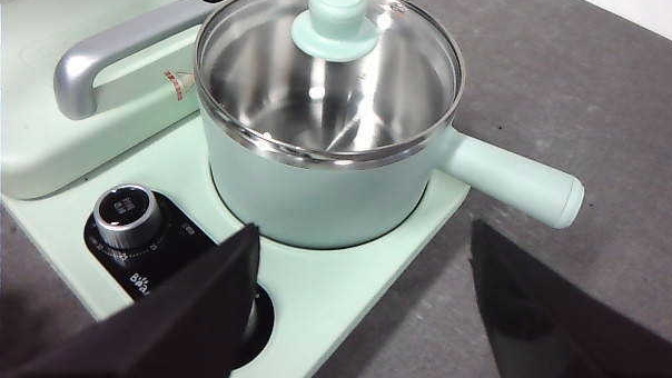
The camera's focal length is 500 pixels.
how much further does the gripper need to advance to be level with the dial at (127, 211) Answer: 14.3cm
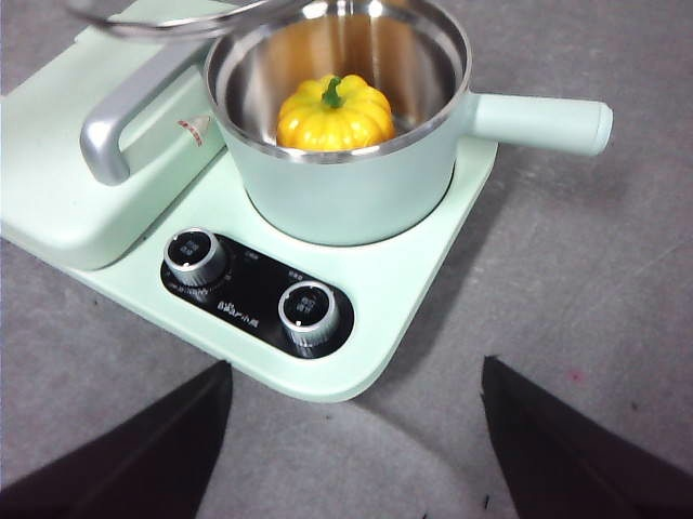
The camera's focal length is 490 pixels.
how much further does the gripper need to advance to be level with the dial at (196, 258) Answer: 17.3cm
